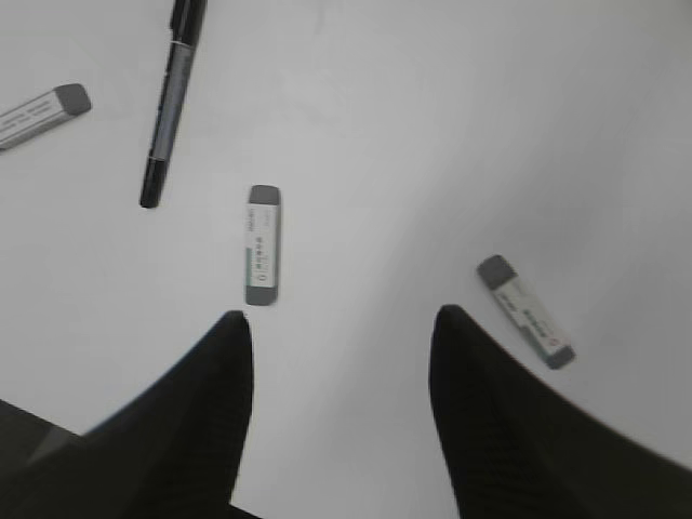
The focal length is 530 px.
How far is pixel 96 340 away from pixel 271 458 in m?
0.120

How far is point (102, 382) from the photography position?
0.306 metres

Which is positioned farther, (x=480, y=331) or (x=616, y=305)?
(x=616, y=305)

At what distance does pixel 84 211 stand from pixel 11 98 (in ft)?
0.237

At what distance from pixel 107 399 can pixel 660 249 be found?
1.031 ft

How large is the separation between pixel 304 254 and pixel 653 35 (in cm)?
21.1

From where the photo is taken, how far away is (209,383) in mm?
88

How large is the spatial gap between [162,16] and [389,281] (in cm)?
18.6

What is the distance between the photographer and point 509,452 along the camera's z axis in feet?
0.238

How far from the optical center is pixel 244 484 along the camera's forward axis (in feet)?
1.009

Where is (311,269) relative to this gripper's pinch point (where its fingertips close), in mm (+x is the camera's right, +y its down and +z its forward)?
(-19, -9, 171)

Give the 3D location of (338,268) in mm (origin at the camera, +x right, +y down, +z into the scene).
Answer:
(-5, 16, 291)

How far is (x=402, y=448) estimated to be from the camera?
29.9cm

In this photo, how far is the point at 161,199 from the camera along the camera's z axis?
293mm

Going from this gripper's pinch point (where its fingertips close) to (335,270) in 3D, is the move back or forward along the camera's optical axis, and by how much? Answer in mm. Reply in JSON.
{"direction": "forward", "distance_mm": 170}

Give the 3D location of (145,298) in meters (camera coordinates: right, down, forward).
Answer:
(-0.114, 0.033, 0.299)

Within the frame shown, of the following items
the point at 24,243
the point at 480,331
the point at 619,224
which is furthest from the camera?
the point at 24,243

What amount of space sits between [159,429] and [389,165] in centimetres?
22.5

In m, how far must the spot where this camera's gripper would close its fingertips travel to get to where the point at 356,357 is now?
0.179

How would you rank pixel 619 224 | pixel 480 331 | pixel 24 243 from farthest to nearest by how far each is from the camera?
pixel 24 243, pixel 619 224, pixel 480 331

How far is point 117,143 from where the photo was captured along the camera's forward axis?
0.291m

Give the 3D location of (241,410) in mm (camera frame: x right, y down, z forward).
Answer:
(-22, 35, 109)

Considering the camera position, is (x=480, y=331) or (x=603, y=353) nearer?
(x=480, y=331)

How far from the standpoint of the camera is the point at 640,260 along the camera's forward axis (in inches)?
11.05

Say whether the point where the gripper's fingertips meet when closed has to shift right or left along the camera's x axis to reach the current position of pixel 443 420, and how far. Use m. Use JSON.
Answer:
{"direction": "right", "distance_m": 0.021}

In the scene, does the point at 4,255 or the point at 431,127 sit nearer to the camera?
the point at 431,127

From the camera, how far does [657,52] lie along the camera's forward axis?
0.271 meters
